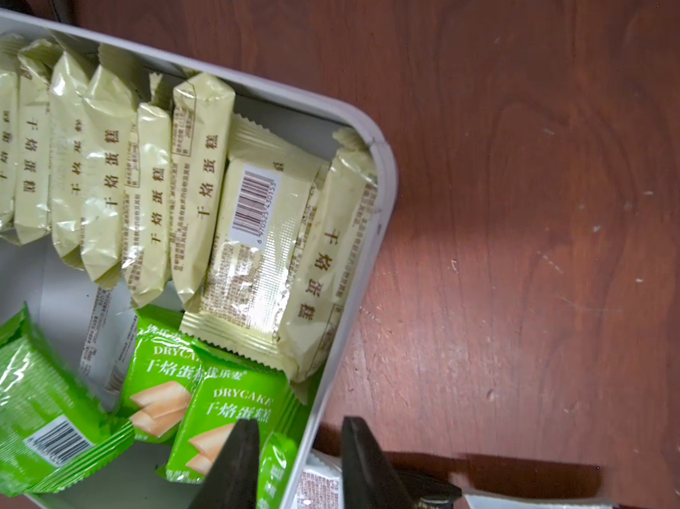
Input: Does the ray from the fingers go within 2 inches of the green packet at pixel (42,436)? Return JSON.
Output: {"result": false}
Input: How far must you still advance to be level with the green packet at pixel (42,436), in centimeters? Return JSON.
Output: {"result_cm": 3.0}
